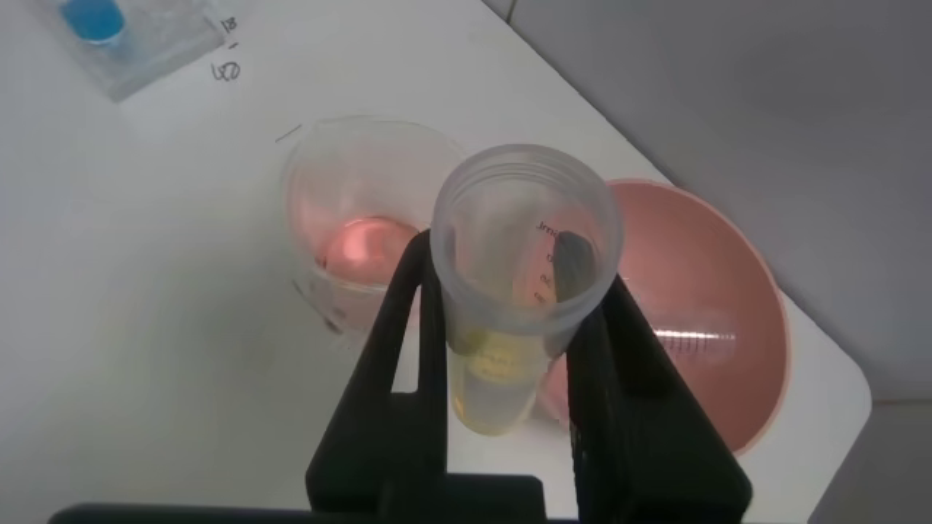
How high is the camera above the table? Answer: 28.5 centimeters
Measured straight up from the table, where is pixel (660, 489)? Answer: 22.1 centimeters
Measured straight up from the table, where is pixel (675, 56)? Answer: 7.8 centimeters
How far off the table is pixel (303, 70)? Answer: 0.0 centimeters
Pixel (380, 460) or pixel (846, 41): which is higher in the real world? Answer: pixel (380, 460)
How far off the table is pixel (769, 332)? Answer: 6.8 centimeters
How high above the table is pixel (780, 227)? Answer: 3.9 centimeters
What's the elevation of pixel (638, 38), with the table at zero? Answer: 7.0 centimeters
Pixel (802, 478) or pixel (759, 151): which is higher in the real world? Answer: pixel (759, 151)
